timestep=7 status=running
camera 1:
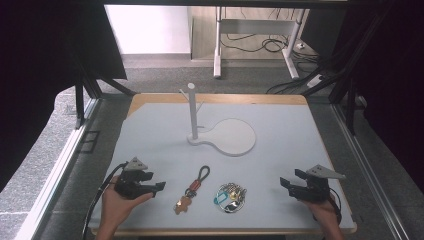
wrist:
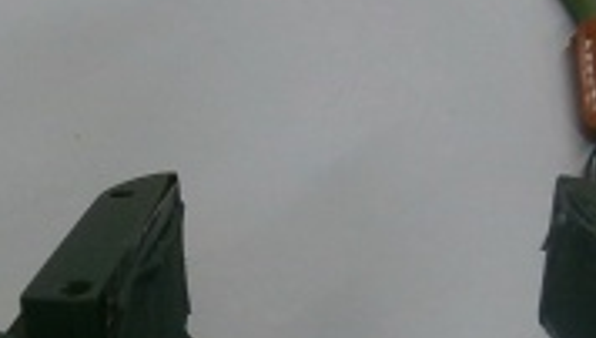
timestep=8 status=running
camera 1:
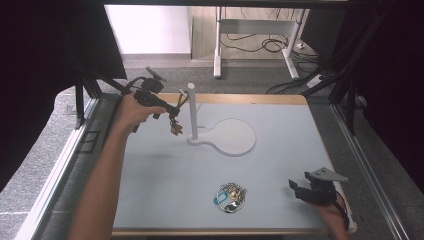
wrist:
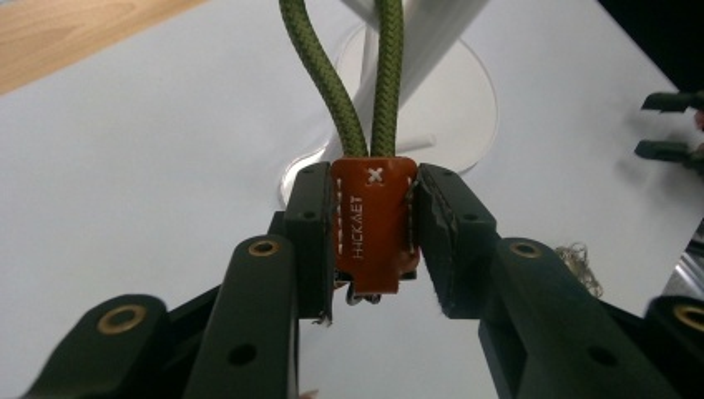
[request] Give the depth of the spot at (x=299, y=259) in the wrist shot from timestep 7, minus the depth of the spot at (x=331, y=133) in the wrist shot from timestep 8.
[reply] -14.4 cm.
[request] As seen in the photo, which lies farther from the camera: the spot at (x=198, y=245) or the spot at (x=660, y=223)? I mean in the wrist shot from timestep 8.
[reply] The spot at (x=660, y=223).
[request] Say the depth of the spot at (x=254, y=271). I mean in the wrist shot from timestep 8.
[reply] Approx. 6.9 cm.
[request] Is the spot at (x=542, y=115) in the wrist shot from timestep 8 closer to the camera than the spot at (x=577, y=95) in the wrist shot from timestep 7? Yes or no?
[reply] No.
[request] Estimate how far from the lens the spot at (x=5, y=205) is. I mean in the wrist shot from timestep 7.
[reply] Approx. 16.3 cm.
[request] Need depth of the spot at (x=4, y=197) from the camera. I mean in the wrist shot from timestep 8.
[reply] Approx. 23.2 cm.
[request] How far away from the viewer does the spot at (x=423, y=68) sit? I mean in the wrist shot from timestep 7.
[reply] Approx. 19.3 cm.
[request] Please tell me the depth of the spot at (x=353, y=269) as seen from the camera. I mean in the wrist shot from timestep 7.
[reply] Approx. 16.6 cm.
